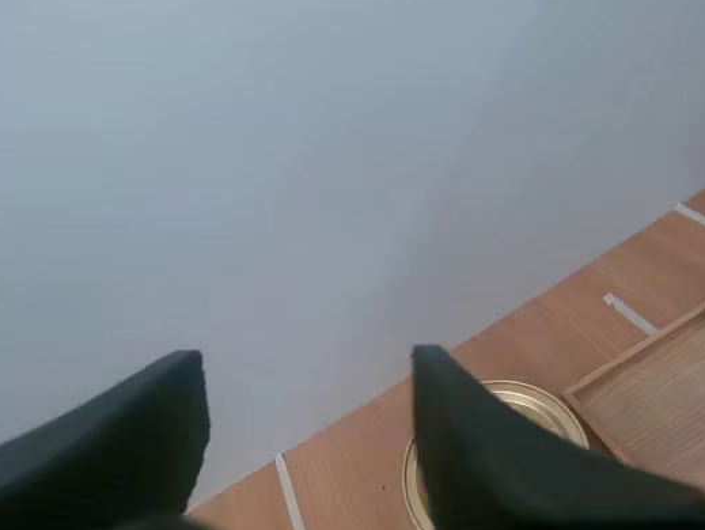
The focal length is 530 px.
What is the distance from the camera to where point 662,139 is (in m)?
0.610

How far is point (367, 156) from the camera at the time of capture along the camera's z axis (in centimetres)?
49.8

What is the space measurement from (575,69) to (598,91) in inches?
1.71

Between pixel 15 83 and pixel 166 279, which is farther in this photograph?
pixel 166 279

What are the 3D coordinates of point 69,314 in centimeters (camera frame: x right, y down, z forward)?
(-25.2, 4.4, 47.9)

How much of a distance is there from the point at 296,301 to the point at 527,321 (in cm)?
29.3

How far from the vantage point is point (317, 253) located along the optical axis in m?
0.534

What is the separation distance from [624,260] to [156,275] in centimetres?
54.7

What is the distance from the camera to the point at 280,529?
1.954 feet

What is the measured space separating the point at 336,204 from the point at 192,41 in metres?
0.191

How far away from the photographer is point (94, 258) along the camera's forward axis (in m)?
0.460

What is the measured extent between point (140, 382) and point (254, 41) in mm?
375

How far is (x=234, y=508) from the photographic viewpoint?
64.1 cm

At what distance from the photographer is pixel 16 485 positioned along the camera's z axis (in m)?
0.063

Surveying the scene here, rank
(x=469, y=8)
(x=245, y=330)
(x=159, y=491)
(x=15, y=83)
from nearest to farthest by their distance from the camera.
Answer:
(x=159, y=491), (x=15, y=83), (x=469, y=8), (x=245, y=330)

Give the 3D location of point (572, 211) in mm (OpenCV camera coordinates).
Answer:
(264, -64, 621)

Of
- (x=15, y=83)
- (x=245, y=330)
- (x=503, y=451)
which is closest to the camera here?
(x=503, y=451)

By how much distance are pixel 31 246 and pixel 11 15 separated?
0.176 meters

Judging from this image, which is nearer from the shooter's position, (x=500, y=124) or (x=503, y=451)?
(x=503, y=451)

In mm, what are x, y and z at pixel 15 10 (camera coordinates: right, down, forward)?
(-224, -170, 353)

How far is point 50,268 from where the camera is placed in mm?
451

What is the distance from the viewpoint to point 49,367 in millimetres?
499

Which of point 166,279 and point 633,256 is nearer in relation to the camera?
point 166,279
